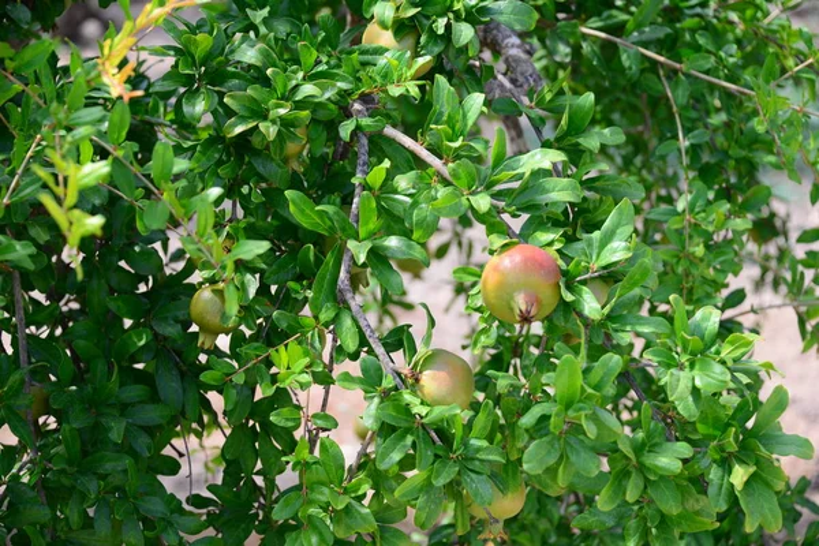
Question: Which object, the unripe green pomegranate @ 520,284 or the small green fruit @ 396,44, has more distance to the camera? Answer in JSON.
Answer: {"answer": "small green fruit"}

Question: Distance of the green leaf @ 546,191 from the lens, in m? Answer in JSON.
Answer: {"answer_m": 1.41}

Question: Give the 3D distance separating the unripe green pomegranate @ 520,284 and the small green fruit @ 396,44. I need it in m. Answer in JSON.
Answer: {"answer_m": 0.37}

